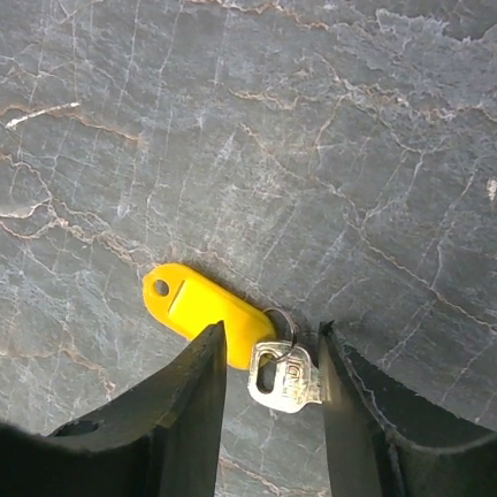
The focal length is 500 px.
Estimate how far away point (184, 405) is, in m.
0.085
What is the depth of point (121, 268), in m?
0.177
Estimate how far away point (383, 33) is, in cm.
14.2
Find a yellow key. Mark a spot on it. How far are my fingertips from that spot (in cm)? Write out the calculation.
Where the fingertips would meet: at (271, 333), depth ≈ 15.0 cm
Yellow key: at (186, 299), depth ≈ 16.3 cm
Ahead = object depth − fingertip depth = 16.3 − 15.0 = 1.3 cm
Right of the fingertips ≈ -2.8 cm
Down from the fingertips ≈ -1.0 cm
Distance = √(ahead² + right² + down²) = √(1.3² + (-2.8)² + (-1.0)²) = 3.2 cm
